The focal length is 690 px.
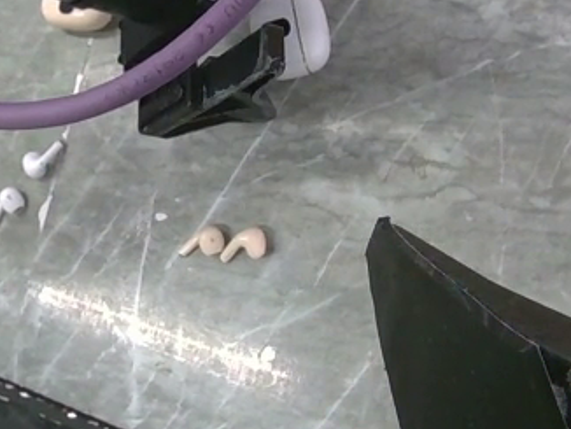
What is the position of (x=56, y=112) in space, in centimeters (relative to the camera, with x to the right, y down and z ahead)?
(-6.4, -2.8, 18.6)

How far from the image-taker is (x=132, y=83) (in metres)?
0.19

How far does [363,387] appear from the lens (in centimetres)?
39.9

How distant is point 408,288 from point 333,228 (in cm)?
28.3

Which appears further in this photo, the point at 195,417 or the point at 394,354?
the point at 195,417

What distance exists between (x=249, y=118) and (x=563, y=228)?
6.85 inches

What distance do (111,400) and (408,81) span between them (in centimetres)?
26.7

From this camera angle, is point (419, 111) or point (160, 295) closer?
point (419, 111)

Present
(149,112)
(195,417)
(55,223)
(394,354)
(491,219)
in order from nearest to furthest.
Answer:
1. (394,354)
2. (149,112)
3. (491,219)
4. (195,417)
5. (55,223)

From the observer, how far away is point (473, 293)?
0.10 meters

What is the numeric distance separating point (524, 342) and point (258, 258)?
0.33m

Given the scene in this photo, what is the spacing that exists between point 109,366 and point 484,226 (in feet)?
0.79

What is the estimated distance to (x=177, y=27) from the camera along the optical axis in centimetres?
30.6

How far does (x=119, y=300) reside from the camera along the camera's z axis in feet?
1.44

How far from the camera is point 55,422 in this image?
1.456 ft

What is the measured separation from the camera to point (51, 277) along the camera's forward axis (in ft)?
1.48

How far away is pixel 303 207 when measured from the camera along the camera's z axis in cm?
41.2

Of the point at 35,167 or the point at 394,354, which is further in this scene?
the point at 35,167

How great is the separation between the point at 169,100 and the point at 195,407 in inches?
7.65

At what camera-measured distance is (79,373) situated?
0.44 m

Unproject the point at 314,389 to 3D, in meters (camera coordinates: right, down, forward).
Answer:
(0.015, 0.098, 0.405)

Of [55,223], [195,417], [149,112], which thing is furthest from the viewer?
[55,223]

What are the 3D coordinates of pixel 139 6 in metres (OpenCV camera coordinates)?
(-0.066, -0.094, 0.299)
